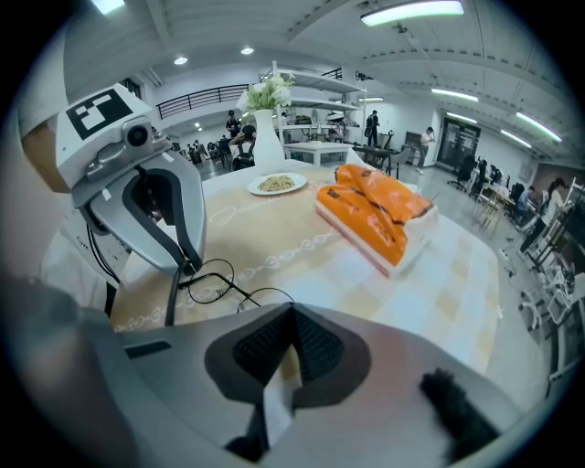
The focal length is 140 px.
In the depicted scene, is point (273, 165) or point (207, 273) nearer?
point (207, 273)

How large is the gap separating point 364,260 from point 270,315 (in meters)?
0.120

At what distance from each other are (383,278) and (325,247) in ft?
0.250

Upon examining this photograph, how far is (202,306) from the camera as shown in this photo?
0.381 feet

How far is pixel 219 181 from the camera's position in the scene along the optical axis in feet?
1.483

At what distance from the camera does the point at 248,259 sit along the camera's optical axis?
165 millimetres

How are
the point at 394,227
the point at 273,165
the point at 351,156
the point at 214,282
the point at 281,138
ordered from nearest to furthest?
the point at 394,227, the point at 214,282, the point at 351,156, the point at 273,165, the point at 281,138

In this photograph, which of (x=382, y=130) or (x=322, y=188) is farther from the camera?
(x=382, y=130)

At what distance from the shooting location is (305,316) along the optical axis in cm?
9.0

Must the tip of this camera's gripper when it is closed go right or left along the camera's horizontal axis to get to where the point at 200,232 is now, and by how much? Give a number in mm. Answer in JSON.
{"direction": "left", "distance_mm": 61}

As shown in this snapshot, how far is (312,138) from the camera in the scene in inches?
74.38

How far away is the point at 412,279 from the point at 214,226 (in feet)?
0.998

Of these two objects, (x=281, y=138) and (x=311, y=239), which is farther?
(x=281, y=138)

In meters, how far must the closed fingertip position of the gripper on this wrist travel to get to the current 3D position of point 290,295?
0.020

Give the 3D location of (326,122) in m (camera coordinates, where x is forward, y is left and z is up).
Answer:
(2.234, -0.602, 2.233)

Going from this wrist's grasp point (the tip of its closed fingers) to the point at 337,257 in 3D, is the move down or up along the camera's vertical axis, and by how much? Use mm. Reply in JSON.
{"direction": "up", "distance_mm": 27}

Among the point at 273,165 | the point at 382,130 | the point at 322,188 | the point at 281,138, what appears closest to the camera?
the point at 322,188

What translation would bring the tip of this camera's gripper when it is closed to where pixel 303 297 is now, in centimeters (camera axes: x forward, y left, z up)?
(1.7, -1.4, -0.6)

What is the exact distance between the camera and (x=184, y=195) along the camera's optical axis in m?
0.088

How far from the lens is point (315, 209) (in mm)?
234

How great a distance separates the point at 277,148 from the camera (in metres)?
0.400

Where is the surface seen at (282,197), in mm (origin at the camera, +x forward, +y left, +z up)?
(290, 29, 82)

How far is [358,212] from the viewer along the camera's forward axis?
0.481ft

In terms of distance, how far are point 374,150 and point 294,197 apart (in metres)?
2.652

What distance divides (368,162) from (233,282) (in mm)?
3139

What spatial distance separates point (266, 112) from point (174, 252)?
1.487ft

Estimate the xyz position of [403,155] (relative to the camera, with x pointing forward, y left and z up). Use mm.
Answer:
(1813, -1851, 1380)
